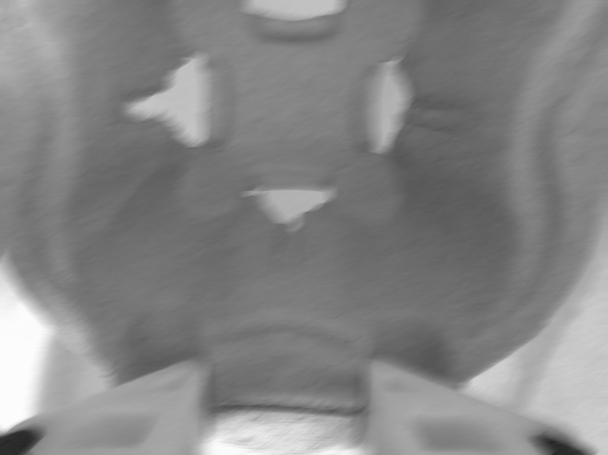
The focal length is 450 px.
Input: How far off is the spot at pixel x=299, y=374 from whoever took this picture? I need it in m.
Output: 0.084 m
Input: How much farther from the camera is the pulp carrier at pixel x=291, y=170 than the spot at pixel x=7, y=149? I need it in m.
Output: 0.037 m
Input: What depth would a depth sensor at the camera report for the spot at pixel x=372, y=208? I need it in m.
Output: 0.106 m
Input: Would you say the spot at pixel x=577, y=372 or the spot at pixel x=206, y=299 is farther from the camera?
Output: the spot at pixel x=577, y=372
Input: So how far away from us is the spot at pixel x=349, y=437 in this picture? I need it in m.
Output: 0.087 m
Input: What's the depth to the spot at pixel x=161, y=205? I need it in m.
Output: 0.102 m
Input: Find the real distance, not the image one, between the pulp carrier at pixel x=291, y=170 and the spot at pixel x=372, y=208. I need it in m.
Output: 0.022 m
